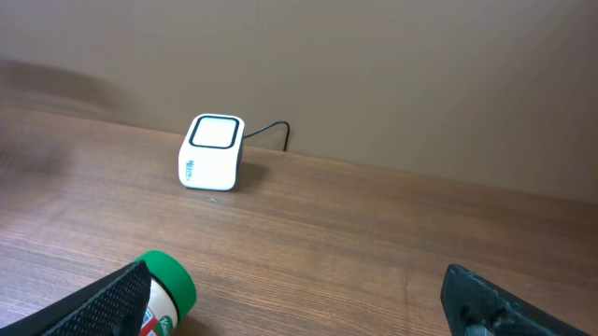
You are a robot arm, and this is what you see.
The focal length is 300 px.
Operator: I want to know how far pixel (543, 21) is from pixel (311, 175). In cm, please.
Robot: 43.9 cm.
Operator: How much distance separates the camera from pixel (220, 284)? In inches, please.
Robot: 12.5 in.
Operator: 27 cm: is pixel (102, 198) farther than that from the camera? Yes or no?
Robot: Yes.
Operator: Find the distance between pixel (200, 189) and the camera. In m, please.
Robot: 0.477 m.
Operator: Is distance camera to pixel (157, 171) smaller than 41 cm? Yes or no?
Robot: No.
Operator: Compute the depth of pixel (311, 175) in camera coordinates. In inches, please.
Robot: 22.0 in.
